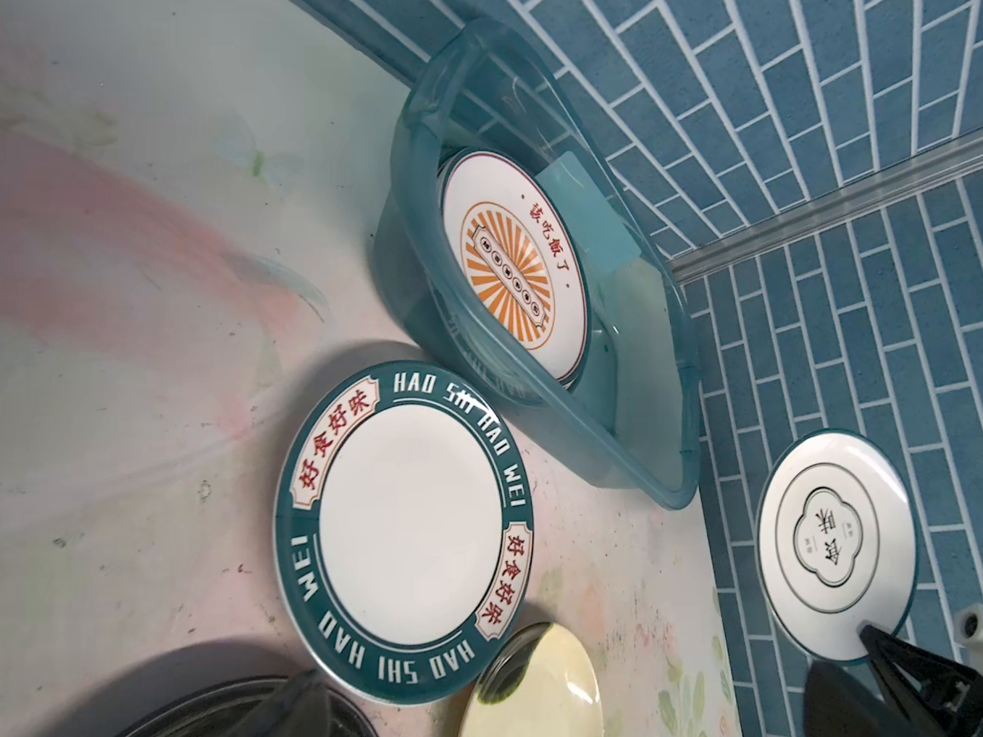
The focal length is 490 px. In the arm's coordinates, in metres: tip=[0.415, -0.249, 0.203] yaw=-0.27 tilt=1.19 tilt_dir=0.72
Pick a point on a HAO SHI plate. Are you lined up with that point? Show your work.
HAO SHI plate: at (406, 510)
Going straight down, the gripper lands at: (171, 666)
Gap right in the image ≈ 0.100 m
Gap up in the image ≈ 0.075 m
Image right, in the arm's axes = (cos(yaw), sin(yaw)) = (cos(-0.27), sin(-0.27)) = (0.964, -0.267)
Image up, in the arm's axes = (-sin(yaw), cos(yaw)) = (0.267, 0.964)
Move = gap right × image right + gap up × image up = 0.100 × (0.964, -0.267) + 0.075 × (0.267, 0.964) = (0.116, 0.046) m
Target = tip + move = (0.415, -0.249) + (0.116, 0.046) = (0.531, -0.203) m
Length of the move = √(0.116² + 0.046²) = 0.125 m
Lined up (within 0.02 m)? 0.125 ≥ 0.02, so no
